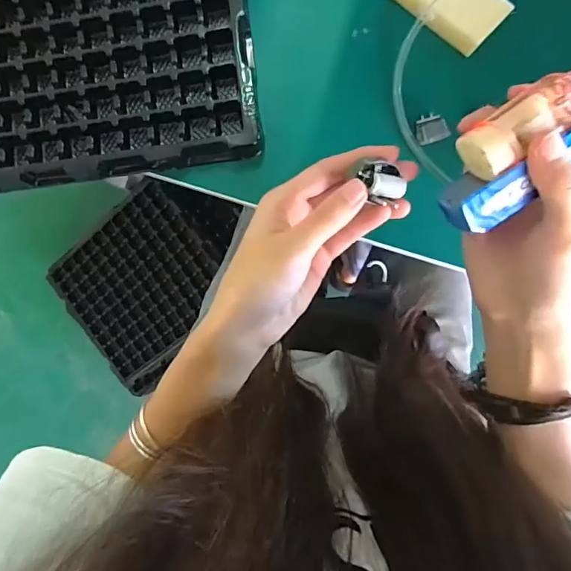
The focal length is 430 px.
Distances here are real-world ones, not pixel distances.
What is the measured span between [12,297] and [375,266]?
1115mm

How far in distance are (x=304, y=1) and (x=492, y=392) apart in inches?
15.73

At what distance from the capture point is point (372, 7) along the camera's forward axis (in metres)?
0.422

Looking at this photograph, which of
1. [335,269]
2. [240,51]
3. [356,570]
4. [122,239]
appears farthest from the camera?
[122,239]

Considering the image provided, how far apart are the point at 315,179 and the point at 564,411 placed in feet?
0.699

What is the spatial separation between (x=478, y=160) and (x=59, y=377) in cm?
130.7

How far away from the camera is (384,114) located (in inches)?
16.87

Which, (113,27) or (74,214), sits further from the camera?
(74,214)

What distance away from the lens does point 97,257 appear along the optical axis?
3.341 ft

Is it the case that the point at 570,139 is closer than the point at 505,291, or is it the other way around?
the point at 570,139

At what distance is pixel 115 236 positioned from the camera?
0.997 metres

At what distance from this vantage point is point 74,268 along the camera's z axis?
3.400 feet

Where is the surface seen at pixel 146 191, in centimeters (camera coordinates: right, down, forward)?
(-32.3, -22.2, 95.1)

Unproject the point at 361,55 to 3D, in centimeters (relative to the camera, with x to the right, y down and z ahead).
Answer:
(7.7, -23.7, 42.7)

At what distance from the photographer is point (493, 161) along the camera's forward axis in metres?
0.224

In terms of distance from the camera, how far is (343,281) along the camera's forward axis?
1.855 feet

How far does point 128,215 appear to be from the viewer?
976 millimetres

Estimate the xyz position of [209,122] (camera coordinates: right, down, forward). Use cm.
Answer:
(-7.8, -16.8, 41.6)

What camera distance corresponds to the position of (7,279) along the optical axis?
1196 millimetres

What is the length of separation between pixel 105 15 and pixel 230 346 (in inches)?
14.48

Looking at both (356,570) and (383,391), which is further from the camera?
(383,391)

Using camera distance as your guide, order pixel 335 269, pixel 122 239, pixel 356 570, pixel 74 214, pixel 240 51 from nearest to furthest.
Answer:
1. pixel 356 570
2. pixel 240 51
3. pixel 335 269
4. pixel 122 239
5. pixel 74 214

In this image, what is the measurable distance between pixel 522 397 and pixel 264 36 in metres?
0.389
